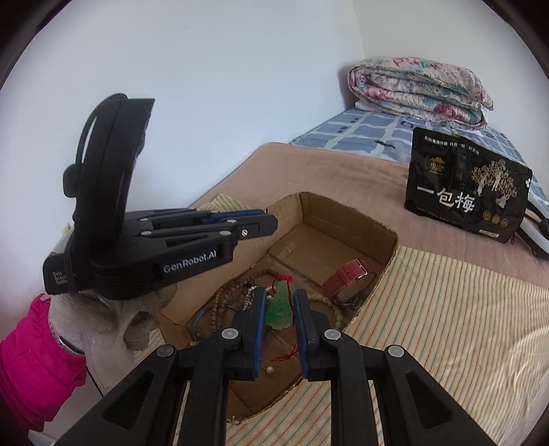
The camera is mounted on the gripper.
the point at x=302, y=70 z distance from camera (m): 0.61
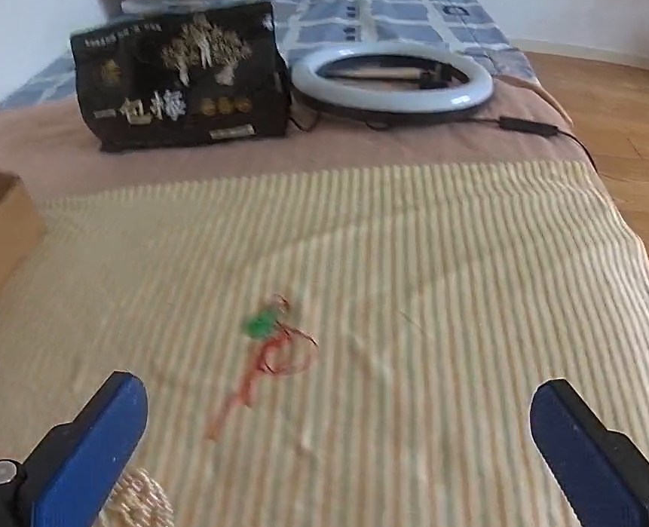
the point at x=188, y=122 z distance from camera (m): 0.47
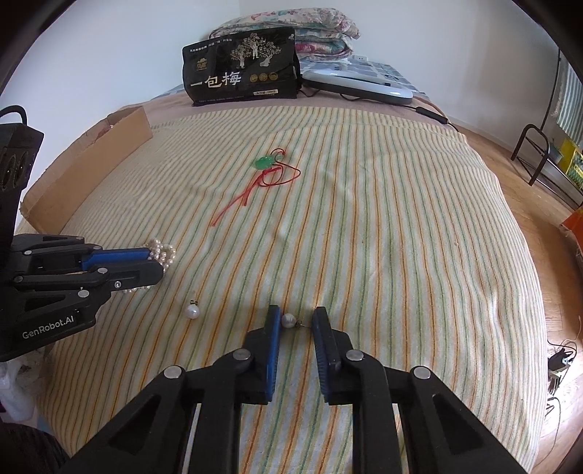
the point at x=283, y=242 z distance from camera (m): 0.15
